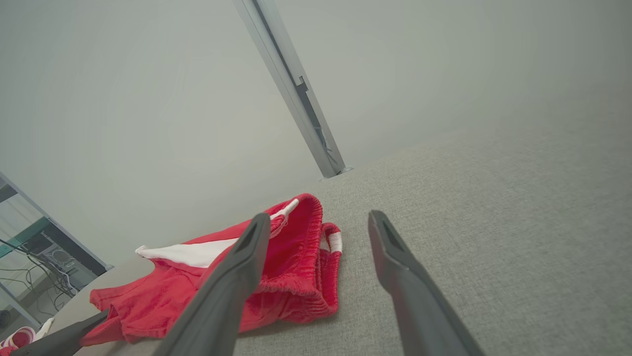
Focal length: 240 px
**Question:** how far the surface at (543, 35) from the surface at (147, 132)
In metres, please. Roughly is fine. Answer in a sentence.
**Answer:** Between the surface at (543, 35) and the surface at (147, 132), the distance is 0.96m.

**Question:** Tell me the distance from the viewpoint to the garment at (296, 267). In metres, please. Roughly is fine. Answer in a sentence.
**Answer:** Along the camera's viewing axis, the garment at (296, 267) is 0.19m out.

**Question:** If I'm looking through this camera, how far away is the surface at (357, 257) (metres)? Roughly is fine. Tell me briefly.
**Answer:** The surface at (357, 257) sits 0.21m from the camera.

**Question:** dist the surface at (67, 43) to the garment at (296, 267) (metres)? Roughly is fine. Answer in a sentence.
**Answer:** From the surface at (67, 43) to the garment at (296, 267) it is 0.80m.

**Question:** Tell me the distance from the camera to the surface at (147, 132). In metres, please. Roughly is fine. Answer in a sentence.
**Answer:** Seen from the camera, the surface at (147, 132) lies at a depth of 0.65m.

